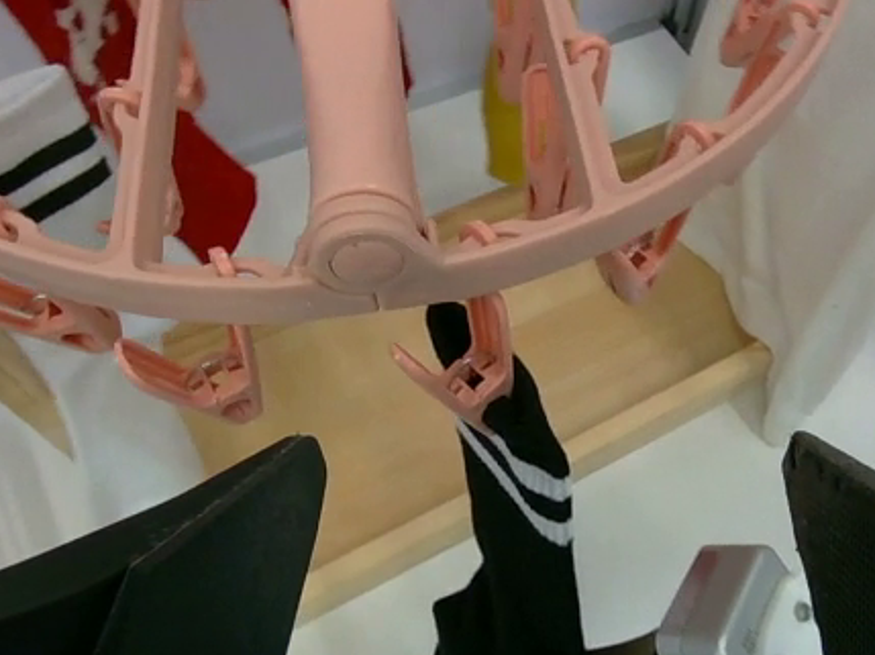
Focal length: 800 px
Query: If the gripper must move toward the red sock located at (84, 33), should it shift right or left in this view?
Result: left
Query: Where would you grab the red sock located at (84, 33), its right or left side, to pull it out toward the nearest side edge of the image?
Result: left
